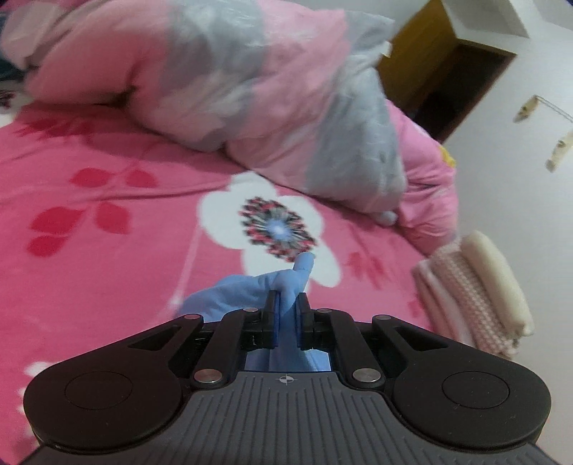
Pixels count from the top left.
<question>Now determine: the pink floral blanket @ (107,250) or the brown open cabinet @ (440,68), which is farther from the camera?</question>
<answer>The brown open cabinet.</answer>
<question>I need to know if the spot at (188,53) is closer than 10 cm to the camera.</question>
<answer>No.</answer>
<question>closest to cam between the spot at (118,233) and the spot at (244,141)?</question>
<answer>The spot at (118,233).</answer>
<question>I'd like the distance from the camera to the spot at (127,356). (in cm)</question>
<answer>6.0 cm.</answer>
<question>How far does the spot at (415,72) lie from the point of view of this shot? (in cm)</question>
<answer>191.4 cm.</answer>
